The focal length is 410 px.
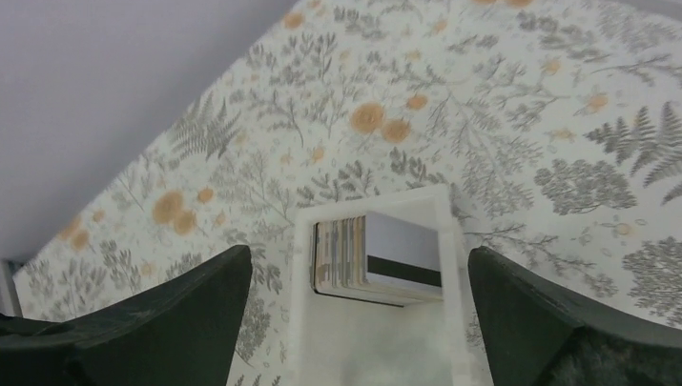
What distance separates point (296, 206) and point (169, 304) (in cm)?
34.2

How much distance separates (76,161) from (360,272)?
48.9cm

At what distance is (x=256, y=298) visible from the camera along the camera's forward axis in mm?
400

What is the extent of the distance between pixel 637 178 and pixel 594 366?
1.027 ft

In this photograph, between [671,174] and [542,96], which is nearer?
[671,174]

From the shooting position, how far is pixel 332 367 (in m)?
0.336

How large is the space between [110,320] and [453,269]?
0.215 metres

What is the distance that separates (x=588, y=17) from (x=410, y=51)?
180 mm

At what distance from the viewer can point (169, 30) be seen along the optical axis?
56.2cm

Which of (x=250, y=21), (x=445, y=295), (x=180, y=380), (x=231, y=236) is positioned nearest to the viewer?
(x=180, y=380)

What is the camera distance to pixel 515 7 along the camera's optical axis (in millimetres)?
438

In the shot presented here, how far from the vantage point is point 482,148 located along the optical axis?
1.239ft

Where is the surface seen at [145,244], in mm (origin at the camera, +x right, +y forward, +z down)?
(-230, 495, 61)

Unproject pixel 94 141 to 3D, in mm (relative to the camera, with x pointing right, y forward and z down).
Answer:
(-338, 583, -71)

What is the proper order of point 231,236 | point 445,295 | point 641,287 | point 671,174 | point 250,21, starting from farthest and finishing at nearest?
1. point 250,21
2. point 231,236
3. point 671,174
4. point 641,287
5. point 445,295

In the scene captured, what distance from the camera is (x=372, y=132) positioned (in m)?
0.437

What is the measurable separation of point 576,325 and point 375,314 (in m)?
0.283

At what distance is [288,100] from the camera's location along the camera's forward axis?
0.510 metres

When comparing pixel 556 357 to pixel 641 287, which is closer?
pixel 556 357

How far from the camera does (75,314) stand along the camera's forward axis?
0.487 metres

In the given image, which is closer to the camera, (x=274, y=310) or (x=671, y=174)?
(x=671, y=174)

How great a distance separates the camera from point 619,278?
28.6 centimetres

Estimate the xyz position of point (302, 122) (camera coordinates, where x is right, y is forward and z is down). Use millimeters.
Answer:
(-43, 483, -81)
